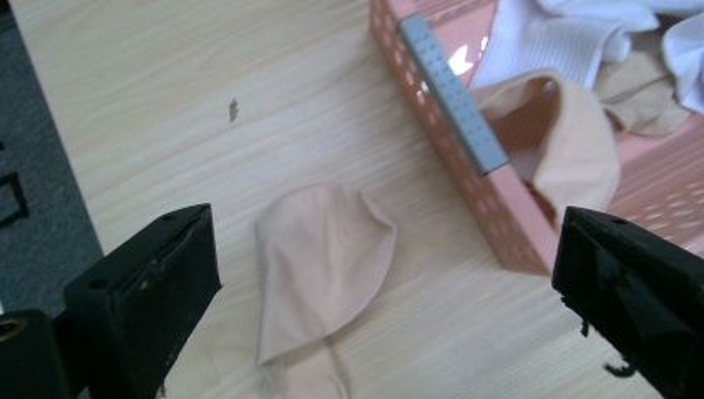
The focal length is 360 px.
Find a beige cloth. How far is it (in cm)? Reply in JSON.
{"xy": [326, 231], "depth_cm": 22.9}
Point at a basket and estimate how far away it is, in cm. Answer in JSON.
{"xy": [658, 198], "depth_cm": 22.2}
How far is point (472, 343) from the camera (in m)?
0.218
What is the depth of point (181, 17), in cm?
25.5
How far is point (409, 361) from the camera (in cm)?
21.6
